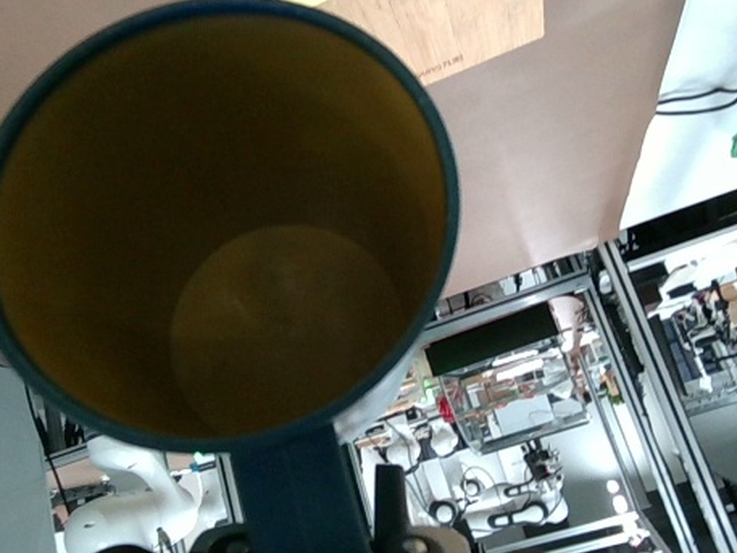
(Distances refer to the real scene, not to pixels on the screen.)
(1) Judging from the image, how far is point <671, 8> from point <321, 381>? Reply in plain English.
Solution: The Euclidean distance from point <671, 8> to point <321, 381> measures 680 millimetres.
(2) Is distance camera to point <671, 8> smaller than 350 millimetres? True or false?
Solution: false
(3) If you measured straight from point <565, 55> to point <610, 110> with a ruler, what would you get? Reply in plain English.
Solution: Between point <565, 55> and point <610, 110>, the distance is 214 millimetres.
